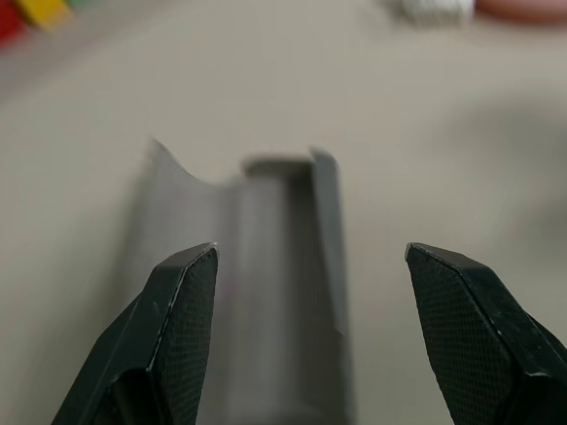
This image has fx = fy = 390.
Which of the case at (256, 327) and the point at (491, 292) is at the front, depth-wise? Answer in JSON. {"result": "point at (491, 292)"}
Which of the point at (180, 416) and the point at (19, 15) is at the front, depth-wise? Answer in JSON. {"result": "point at (180, 416)"}
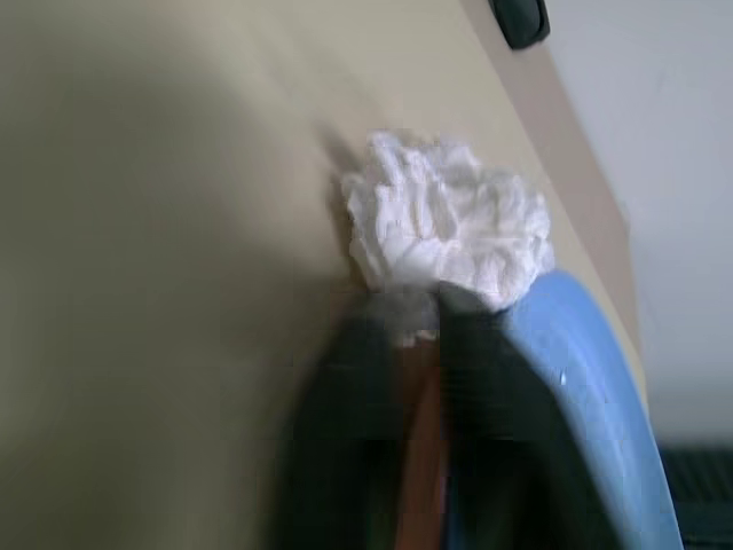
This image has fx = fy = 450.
Which of the point at (589, 105) and the point at (266, 148) is at the front, depth-wise? Answer in JSON. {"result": "point at (266, 148)"}
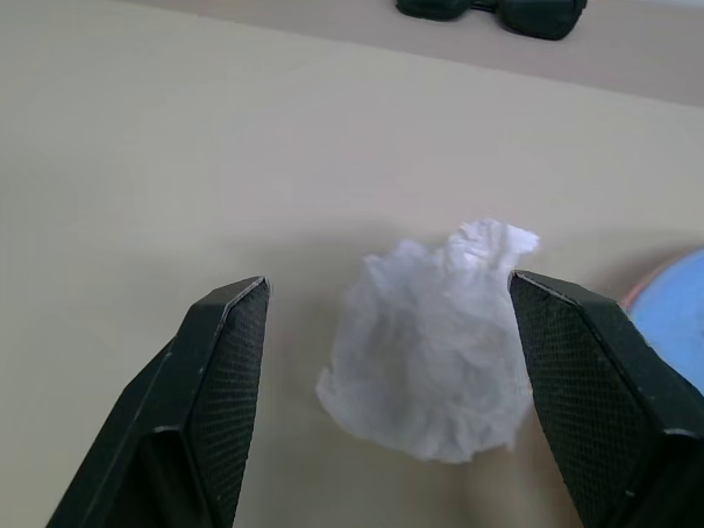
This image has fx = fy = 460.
Which of the crumpled white paper wad at (434, 348) and the point at (560, 411) is at the front, depth-wise? Answer in JSON. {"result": "point at (560, 411)"}
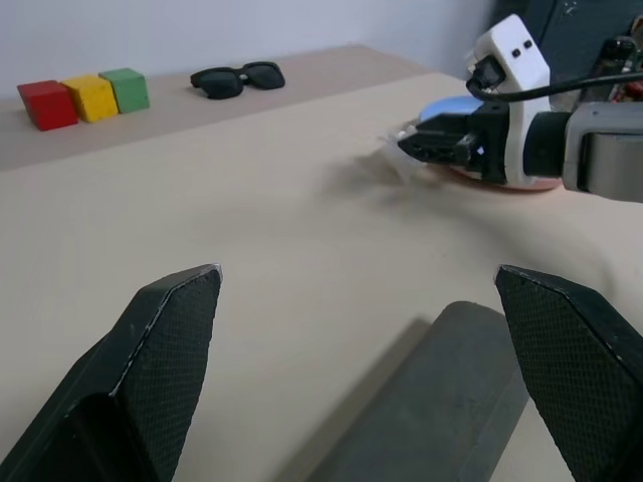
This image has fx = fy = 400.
Which of the point at (517, 349) and the point at (202, 99) is at the front, depth-wise? Answer in JSON. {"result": "point at (517, 349)"}
